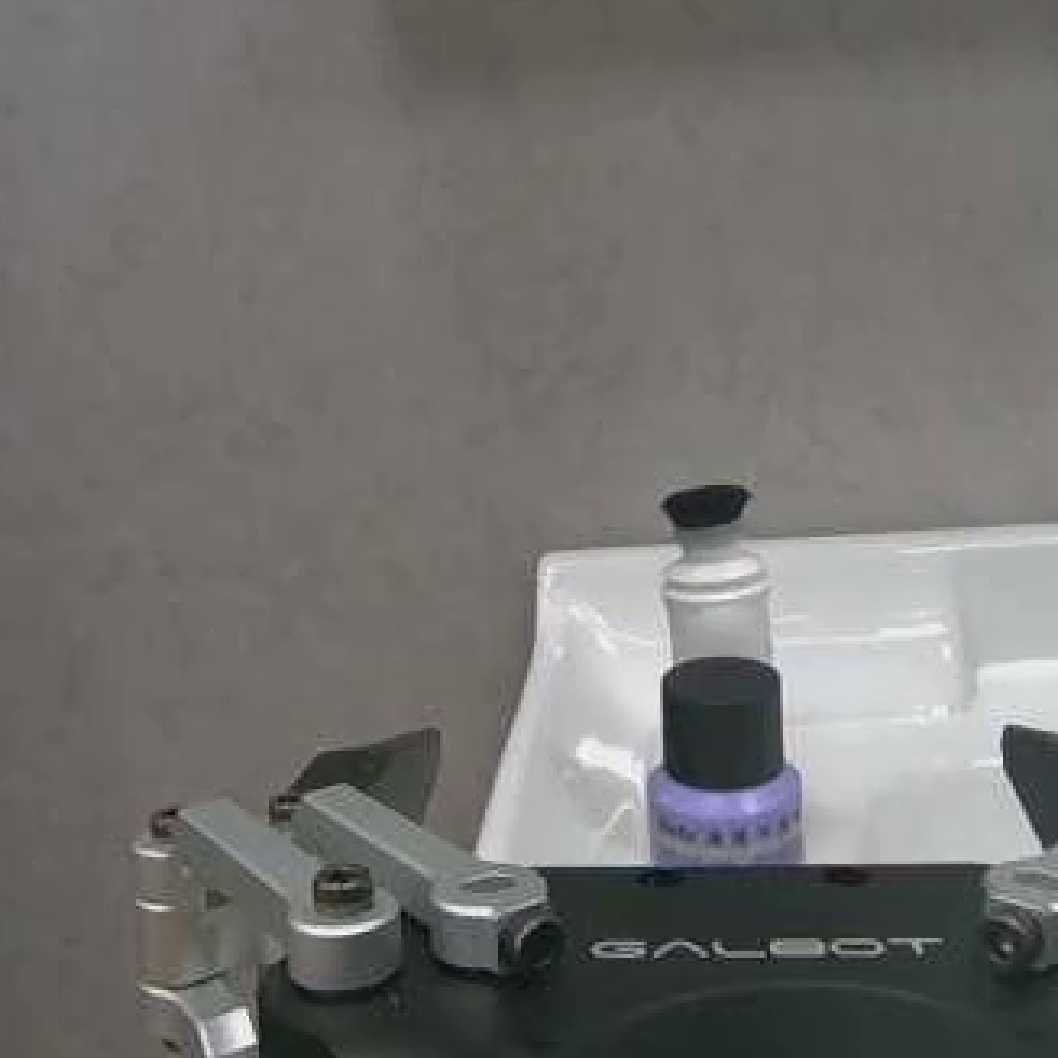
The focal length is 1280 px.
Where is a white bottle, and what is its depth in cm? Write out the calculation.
Position in the image: (713, 590)
Edge pixels: (663, 577), (763, 572)
Size in the image = sqrt((763 - 663)^2 + (577 - 572)^2) = 100 px
Real size ≈ 3.6 cm
Depth = focal length * real size / size in the image = 1280 * 3.6 / 100 = 46.1 cm
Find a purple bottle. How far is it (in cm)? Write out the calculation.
Position in the image: (723, 794)
Edge pixels: (664, 761), (784, 761)
Size in the image = 784 - 664 = 120 px
Real size ≈ 3.3 cm
Depth = focal length * real size / size in the image = 1280 * 3.3 / 120 = 35.2 cm
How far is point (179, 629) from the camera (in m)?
0.699
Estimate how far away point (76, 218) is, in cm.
65.3
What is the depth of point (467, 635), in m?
0.700
